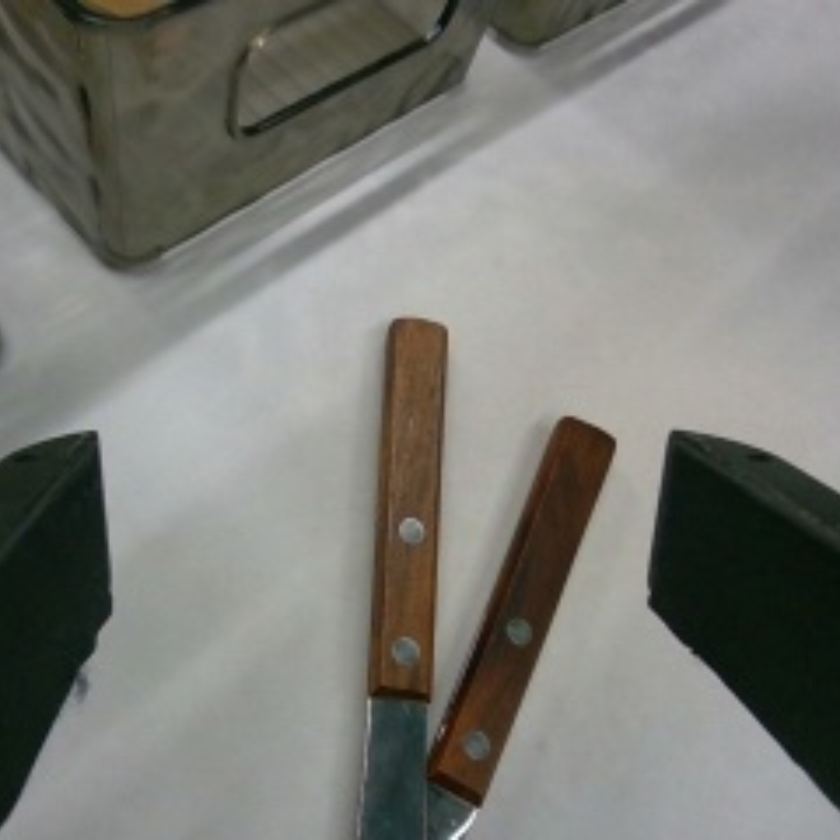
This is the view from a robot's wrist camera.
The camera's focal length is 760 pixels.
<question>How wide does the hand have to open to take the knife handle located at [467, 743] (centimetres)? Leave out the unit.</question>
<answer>1.5</answer>
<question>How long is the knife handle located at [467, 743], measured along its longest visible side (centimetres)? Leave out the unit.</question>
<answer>9.5</answer>
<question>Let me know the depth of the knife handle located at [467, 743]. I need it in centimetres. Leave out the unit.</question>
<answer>15.9</answer>
